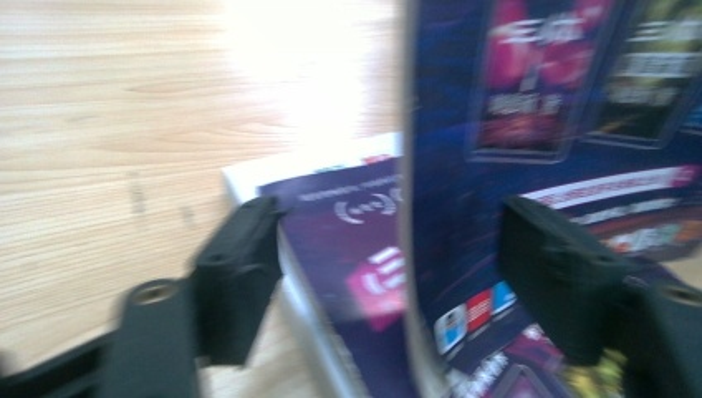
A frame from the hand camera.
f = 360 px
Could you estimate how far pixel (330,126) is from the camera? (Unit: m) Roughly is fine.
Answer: Roughly 0.26 metres.
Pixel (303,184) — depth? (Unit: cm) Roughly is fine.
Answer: Roughly 18 centimetres.
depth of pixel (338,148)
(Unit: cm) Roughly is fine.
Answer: Roughly 22 centimetres.
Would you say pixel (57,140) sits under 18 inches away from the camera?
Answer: Yes.
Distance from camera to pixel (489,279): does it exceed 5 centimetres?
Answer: Yes.
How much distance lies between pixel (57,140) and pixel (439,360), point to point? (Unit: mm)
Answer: Roughly 224 millimetres.
